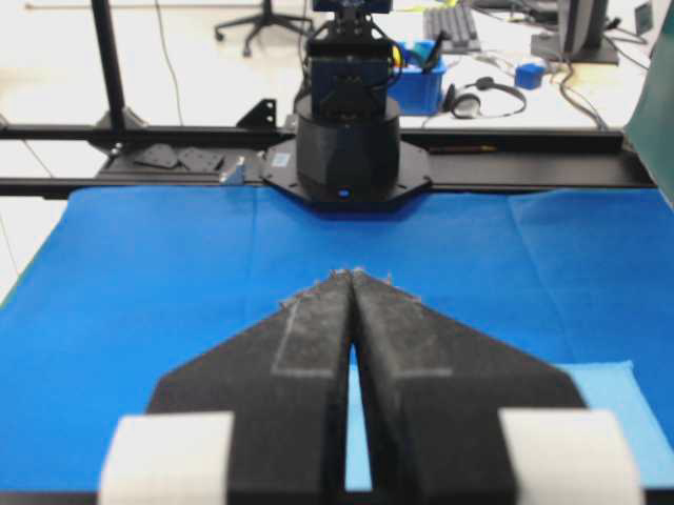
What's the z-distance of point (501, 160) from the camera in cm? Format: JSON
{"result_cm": 86.0}

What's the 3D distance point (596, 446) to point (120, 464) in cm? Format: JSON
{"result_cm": 5.3}

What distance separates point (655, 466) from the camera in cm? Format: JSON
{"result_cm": 7.6}

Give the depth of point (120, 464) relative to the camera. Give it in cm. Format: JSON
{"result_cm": 7.7}

